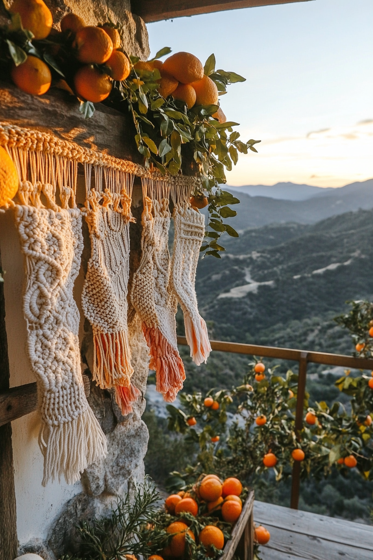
[INFO] the cream macramé stocking at 54,316 overall length: 63 centimeters.
[INFO] width (the macramé fringe at 71,447): 12 centimeters.
[INFO] 3D dist the orange fruit at 184,67 to the macramé fringe at 71,447: 85 centimeters.
[INFO] width of the orange fruit at 184,67: 7 centimeters.
[INFO] the macramé fringe at 71,447 z distance from camera: 93 centimeters.
